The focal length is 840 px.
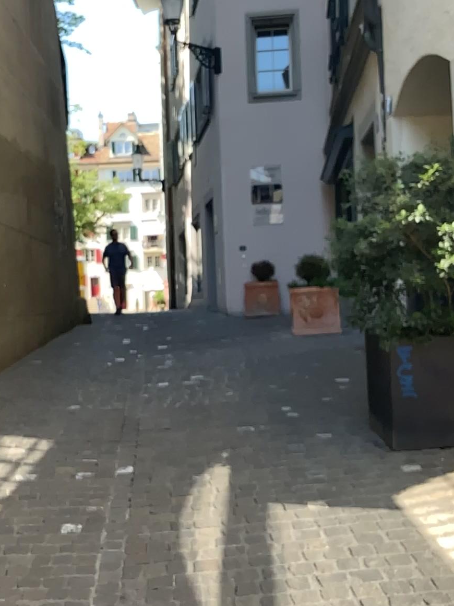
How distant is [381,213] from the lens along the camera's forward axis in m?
4.71

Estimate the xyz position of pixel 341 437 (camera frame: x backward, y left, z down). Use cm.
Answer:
(-478, -64, 75)

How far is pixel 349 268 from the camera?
4852mm

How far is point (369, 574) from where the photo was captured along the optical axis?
9.98 feet

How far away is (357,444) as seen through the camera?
4.61 m

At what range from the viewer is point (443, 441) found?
4579mm

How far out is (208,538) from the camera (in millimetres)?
3471

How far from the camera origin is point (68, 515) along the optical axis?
3.79 meters

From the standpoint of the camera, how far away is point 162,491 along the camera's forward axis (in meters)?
4.09

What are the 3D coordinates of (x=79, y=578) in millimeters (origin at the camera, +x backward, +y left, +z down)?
(-3148, 553, 1031)

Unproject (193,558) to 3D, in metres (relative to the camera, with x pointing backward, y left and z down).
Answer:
(-3.29, 0.13, 0.99)

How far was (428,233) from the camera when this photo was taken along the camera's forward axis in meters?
4.48
